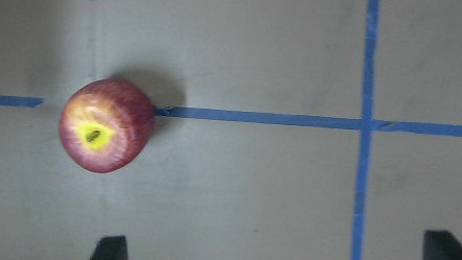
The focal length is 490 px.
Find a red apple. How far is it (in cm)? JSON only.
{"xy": [105, 124], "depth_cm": 39.4}
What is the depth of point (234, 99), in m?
0.436
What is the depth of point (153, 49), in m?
0.439
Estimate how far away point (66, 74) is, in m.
0.453
